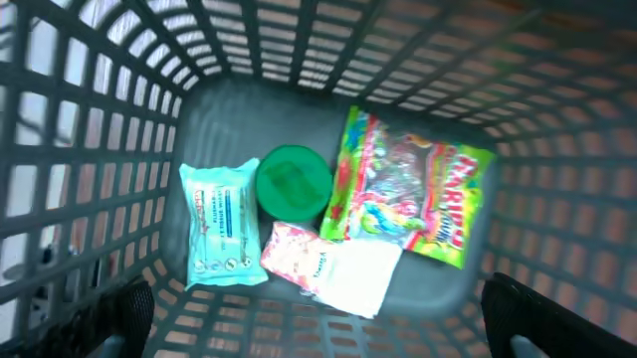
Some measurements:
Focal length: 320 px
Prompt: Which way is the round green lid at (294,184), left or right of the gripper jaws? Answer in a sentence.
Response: The side of the gripper that the round green lid at (294,184) is on is the left.

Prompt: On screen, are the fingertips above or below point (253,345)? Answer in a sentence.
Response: In the shot, the fingertips are above point (253,345).

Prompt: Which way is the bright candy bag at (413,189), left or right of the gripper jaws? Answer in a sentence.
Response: The side of the gripper that the bright candy bag at (413,189) is on is the right.

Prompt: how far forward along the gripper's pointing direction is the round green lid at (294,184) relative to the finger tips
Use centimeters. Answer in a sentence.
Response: To be level with the round green lid at (294,184), the gripper must still advance 17.7 centimeters.

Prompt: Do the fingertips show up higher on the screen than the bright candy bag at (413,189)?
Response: No.

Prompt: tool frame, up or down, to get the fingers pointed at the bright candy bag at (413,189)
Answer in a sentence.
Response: For pointing at the bright candy bag at (413,189), the required vertical shift in the tool frame is down.

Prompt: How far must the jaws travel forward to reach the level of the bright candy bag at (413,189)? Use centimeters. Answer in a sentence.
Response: The fingertips would draw level with the bright candy bag at (413,189) after a forward move of 22.4 centimeters.

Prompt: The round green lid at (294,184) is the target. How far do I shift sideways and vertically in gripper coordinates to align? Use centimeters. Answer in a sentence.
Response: To center the round green lid at (294,184) on the tool axis, the gripper moves 2.2 centimeters to the left and 5.3 centimeters down.

